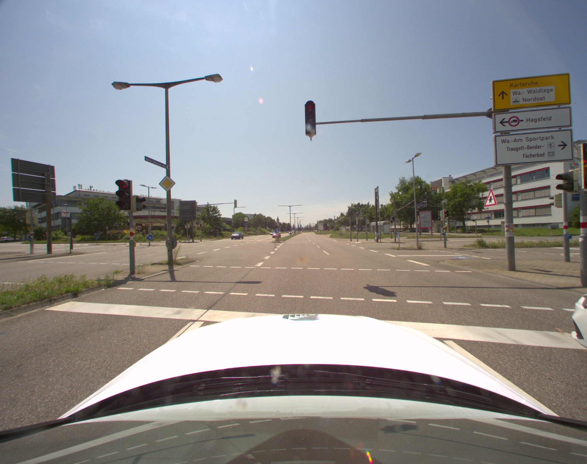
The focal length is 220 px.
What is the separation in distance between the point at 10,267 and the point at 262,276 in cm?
1274

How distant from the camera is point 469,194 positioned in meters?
40.8

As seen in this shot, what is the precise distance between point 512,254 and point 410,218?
50.0m

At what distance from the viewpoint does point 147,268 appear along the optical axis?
28.9ft

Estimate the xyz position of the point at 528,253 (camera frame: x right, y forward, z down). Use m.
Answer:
(12.61, 12.00, 1.25)

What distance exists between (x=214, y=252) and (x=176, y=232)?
40.7 meters

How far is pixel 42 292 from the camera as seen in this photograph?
5.05m

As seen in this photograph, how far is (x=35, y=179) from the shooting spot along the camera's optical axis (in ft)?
53.1

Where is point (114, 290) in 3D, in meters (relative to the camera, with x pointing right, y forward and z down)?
(-4.94, 5.91, 1.60)

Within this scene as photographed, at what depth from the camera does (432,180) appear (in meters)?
69.5

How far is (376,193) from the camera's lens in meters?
26.7

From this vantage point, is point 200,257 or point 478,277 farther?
point 200,257

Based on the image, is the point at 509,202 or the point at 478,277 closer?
the point at 478,277

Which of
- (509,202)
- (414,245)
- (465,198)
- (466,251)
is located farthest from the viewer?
(509,202)

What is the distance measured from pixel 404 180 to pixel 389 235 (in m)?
25.5

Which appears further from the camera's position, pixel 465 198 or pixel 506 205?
pixel 506 205

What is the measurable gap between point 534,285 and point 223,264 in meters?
11.0

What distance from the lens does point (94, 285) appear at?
6.06m

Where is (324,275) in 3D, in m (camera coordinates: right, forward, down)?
(0.93, 7.47, 1.51)

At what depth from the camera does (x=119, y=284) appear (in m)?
6.57

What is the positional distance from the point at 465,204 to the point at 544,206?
442 inches

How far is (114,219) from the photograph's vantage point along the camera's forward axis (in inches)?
1790

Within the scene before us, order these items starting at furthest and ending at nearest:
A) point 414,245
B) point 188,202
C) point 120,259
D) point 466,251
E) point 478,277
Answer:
point 188,202 > point 414,245 > point 466,251 > point 120,259 > point 478,277
